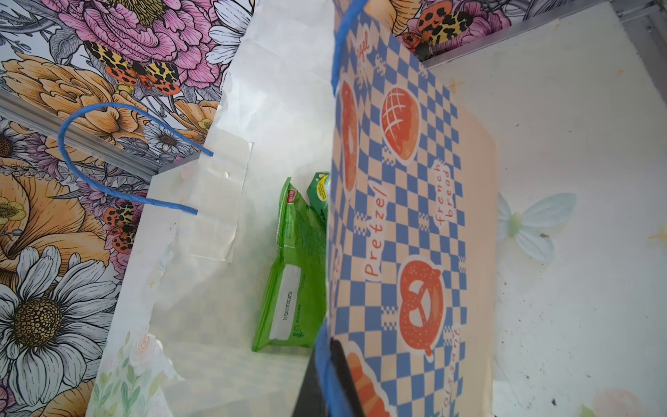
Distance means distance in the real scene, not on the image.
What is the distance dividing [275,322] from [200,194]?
0.142 metres

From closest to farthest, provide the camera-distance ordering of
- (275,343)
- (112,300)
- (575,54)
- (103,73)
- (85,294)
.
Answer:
(275,343) → (575,54) → (103,73) → (85,294) → (112,300)

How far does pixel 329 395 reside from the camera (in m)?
0.063

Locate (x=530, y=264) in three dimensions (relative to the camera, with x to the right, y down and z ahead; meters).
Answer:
(0.247, 0.049, 0.283)

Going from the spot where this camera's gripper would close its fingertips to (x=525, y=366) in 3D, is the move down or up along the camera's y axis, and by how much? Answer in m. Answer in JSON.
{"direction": "down", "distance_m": 0.101}

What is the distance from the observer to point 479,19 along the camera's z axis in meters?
0.393

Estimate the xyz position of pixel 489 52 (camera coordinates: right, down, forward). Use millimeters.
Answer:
(268, -259, 385)

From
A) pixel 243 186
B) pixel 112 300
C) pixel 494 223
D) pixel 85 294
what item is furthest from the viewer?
pixel 112 300

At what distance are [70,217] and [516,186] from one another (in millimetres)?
1000

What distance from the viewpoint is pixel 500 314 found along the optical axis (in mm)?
282

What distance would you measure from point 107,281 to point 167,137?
1.414 ft

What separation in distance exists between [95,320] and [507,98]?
3.462 ft

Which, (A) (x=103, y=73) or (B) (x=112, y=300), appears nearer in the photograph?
(A) (x=103, y=73)

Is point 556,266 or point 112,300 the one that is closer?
point 556,266

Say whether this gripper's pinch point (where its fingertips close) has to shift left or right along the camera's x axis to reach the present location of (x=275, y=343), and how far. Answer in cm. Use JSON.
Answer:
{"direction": "left", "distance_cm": 5.2}

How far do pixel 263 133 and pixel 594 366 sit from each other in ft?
1.406

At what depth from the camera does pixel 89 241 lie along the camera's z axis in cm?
65.9

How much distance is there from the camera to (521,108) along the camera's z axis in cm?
33.8

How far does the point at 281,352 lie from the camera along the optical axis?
25.8cm

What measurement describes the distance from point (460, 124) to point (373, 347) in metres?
0.205

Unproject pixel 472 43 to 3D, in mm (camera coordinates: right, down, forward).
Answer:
(256, -291, 411)

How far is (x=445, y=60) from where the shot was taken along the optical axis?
16.71 inches

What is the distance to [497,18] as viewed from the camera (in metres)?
0.393

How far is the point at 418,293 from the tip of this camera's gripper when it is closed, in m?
0.075

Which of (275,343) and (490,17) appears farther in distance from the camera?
(490,17)

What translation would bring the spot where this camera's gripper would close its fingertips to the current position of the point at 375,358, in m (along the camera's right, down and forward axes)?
(0.025, 0.012, 0.020)

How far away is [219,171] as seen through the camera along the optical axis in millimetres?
251
